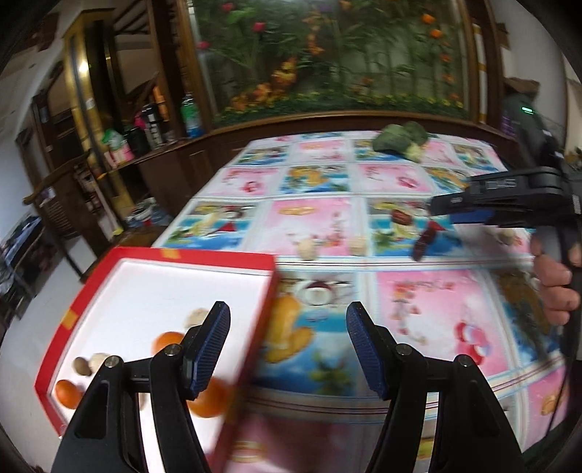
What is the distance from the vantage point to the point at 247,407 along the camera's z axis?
0.421ft

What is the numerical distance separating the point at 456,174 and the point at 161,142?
6.104 ft

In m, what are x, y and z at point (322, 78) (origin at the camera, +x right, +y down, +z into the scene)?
(0.192, -0.954, 1.107)

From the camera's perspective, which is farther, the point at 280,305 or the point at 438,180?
the point at 438,180

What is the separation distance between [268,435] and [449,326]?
17.2 cm

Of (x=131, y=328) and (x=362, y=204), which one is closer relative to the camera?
(x=131, y=328)

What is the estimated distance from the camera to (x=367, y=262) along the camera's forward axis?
0.763 ft

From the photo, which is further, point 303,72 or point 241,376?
point 303,72

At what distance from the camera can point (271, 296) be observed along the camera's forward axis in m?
0.199

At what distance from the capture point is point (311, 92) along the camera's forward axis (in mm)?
1180

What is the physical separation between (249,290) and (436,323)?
18.0cm

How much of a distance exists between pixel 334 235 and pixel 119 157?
196.2 cm

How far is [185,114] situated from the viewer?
1.219m

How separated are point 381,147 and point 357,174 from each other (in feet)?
0.477

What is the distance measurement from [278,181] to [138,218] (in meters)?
1.541

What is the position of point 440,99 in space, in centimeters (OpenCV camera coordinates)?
(95.4, -89.4, 100.4)

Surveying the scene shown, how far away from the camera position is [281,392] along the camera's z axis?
0.450ft

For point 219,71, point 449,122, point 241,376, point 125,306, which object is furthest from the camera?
point 219,71

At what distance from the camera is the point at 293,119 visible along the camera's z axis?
120.0cm

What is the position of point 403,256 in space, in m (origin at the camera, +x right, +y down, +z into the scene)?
(0.126, 0.022, 0.230)

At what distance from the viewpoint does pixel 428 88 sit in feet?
3.273

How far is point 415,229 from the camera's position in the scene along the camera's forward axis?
0.260 m

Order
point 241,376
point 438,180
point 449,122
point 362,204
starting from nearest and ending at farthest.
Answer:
point 241,376 → point 362,204 → point 438,180 → point 449,122
